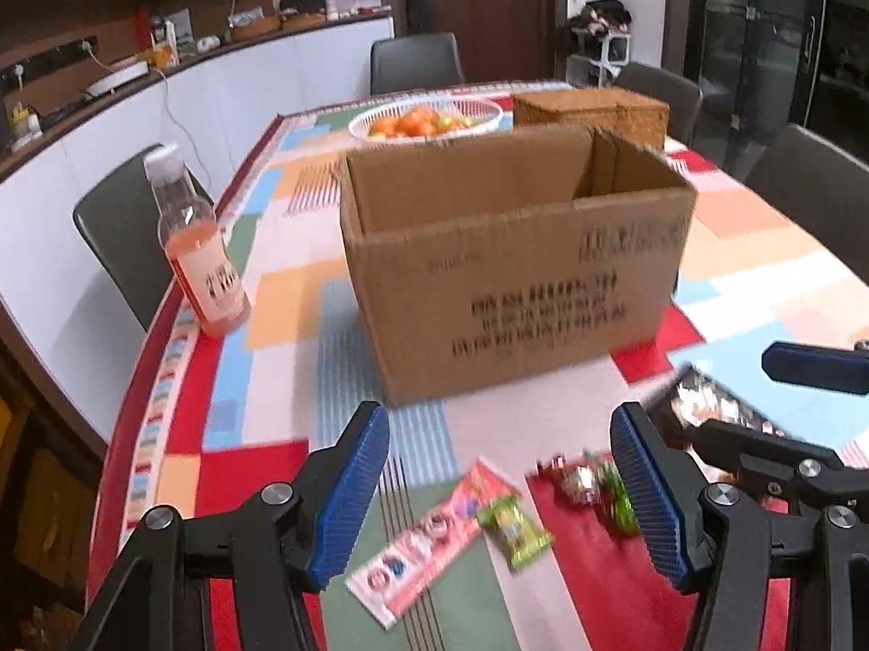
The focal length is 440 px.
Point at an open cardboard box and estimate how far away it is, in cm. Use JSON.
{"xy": [519, 257], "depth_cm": 25.4}
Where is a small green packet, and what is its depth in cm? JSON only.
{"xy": [516, 529], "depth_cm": 23.3}
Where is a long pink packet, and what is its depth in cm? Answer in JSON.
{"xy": [427, 538], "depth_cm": 22.9}
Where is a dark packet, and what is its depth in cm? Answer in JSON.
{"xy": [708, 404], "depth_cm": 27.9}
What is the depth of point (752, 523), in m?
0.061
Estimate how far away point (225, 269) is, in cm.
35.8
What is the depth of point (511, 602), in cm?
20.5
